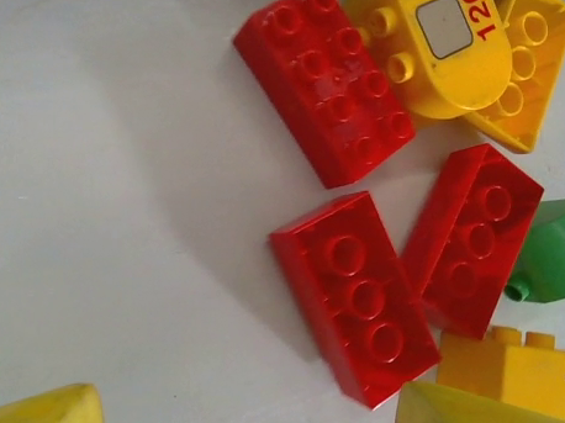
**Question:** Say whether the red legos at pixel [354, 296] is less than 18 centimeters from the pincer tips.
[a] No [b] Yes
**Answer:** b

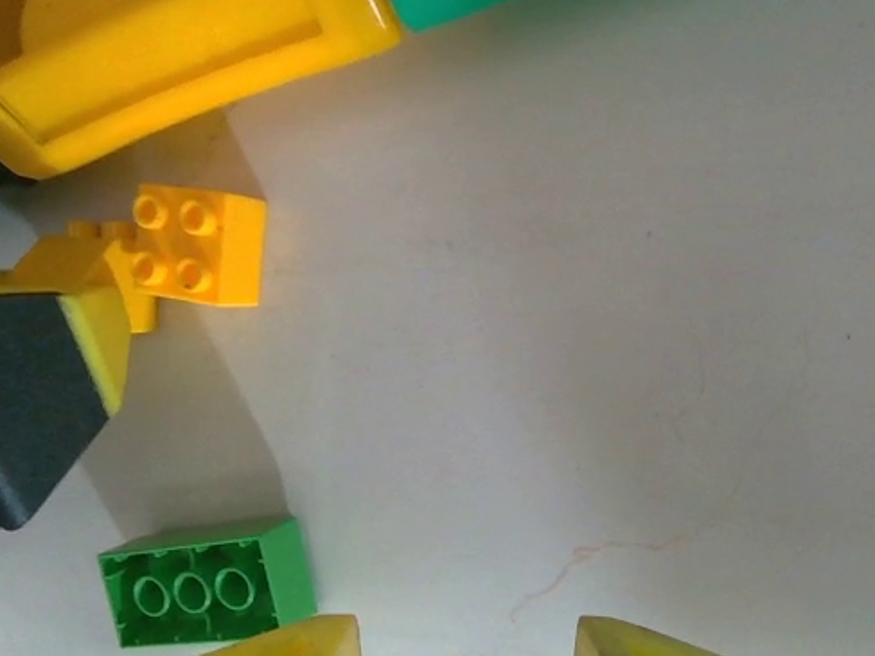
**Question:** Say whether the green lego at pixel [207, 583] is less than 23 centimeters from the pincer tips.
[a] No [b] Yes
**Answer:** b

